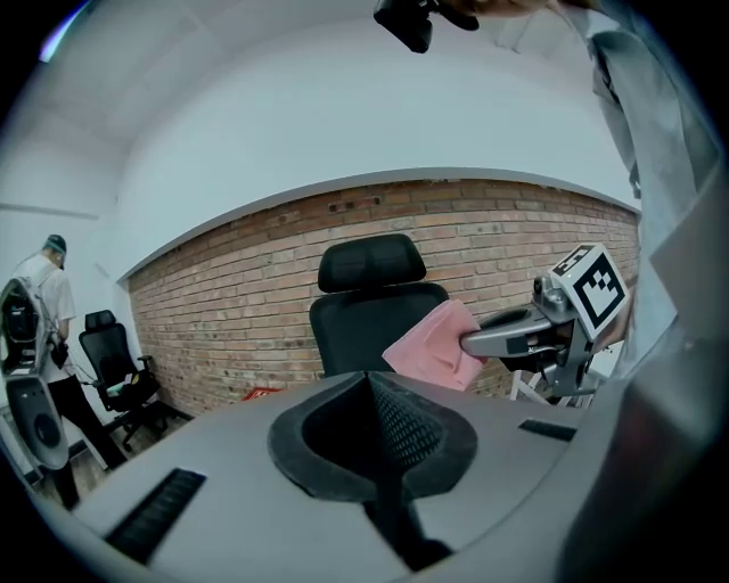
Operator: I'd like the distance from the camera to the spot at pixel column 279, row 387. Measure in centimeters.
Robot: 81.1 cm
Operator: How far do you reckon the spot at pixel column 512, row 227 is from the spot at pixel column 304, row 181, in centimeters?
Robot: 97.2 cm
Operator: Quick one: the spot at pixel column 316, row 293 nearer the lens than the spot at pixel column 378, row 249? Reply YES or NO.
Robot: NO
